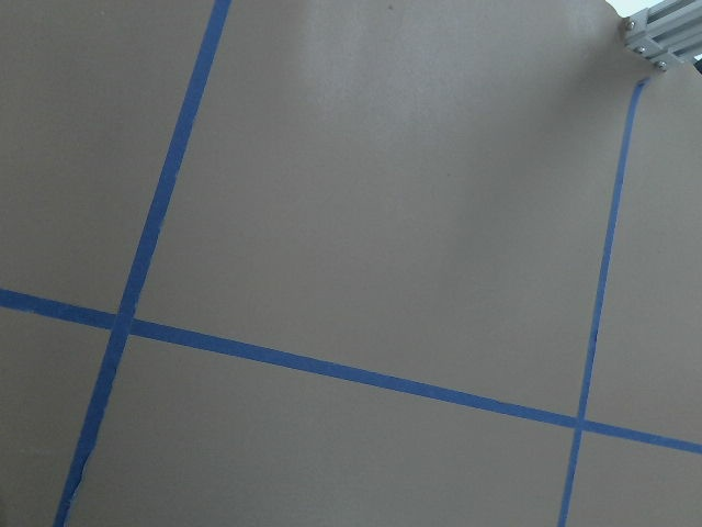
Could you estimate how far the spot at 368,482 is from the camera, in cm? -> 38.0
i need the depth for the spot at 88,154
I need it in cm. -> 31.1
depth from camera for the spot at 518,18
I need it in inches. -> 17.9
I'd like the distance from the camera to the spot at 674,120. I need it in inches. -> 21.2
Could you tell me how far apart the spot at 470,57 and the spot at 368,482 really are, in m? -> 0.352
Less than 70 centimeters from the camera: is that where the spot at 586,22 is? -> Yes.
